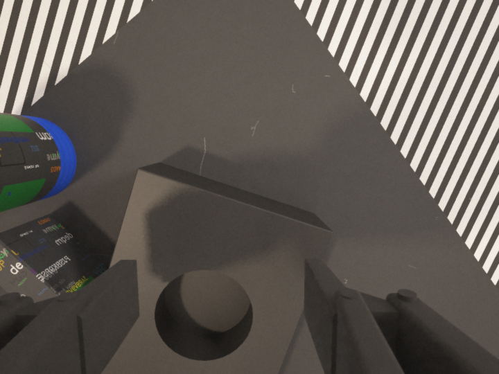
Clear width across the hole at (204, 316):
4.5 cm
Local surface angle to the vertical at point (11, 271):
90°
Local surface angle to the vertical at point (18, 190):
0°
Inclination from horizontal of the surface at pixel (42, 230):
90°
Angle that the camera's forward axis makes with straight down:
9°
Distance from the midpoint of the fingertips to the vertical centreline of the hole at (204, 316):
2.7 cm
